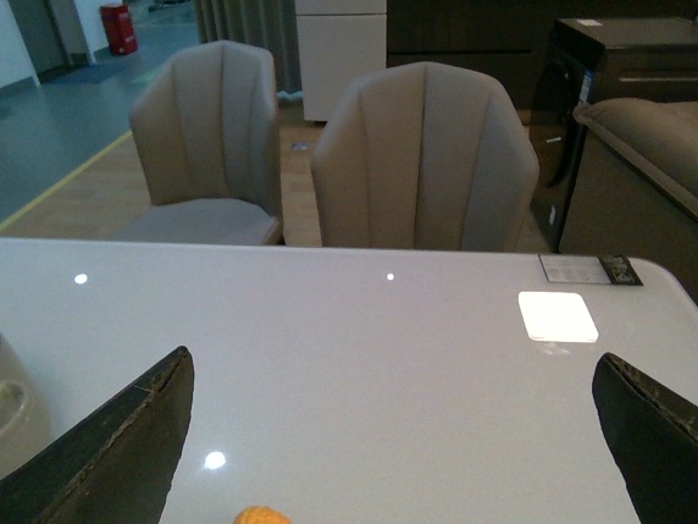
Given the spot at (79,475) and the spot at (330,519), return the one farther from the camera. -> The spot at (330,519) is deeper.
How far does the spot at (332,207) sit from the spot at (421,489)? -> Straight line: 62.3 centimeters.
Compare the spot at (332,207) with the spot at (153,379): which one is closer to the camera? -> It's the spot at (153,379).
Is the separation between the spot at (675,307) and the camera under 100 centimeters? Write 1 for yes and 0 for no. -> 1
Looking at this photo, would you say the spot at (421,489) is nearer to the camera than the spot at (544,349)? Write 1 for yes and 0 for no. -> 1
